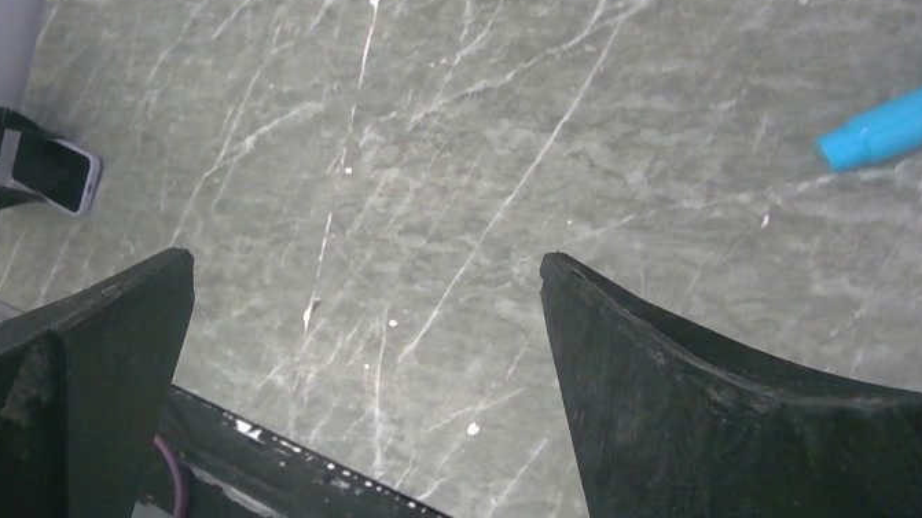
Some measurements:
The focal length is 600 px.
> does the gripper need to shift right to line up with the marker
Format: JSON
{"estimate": true}
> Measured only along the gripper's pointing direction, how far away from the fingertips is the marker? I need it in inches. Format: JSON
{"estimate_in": 6.9}
